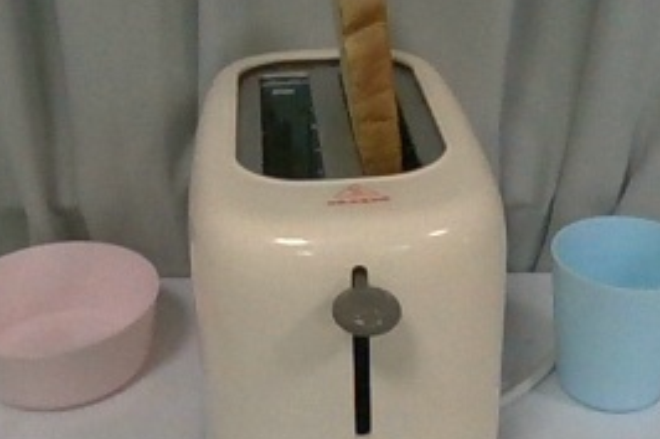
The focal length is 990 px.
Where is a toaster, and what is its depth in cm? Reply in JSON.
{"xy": [348, 291], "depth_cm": 35.3}
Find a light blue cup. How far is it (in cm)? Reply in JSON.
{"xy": [633, 343], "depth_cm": 48.7}
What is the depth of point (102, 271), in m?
0.59
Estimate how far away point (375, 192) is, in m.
0.38
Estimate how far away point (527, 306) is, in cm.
60.5
